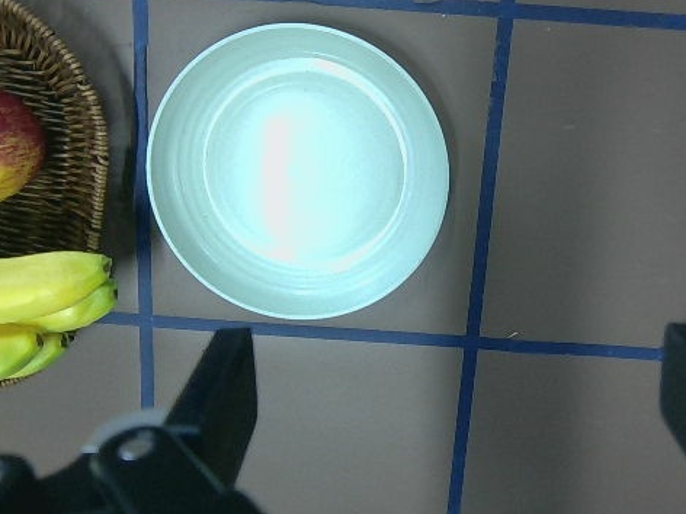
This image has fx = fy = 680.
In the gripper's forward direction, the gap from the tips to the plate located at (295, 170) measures 30.0 cm.
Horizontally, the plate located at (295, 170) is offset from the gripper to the left.
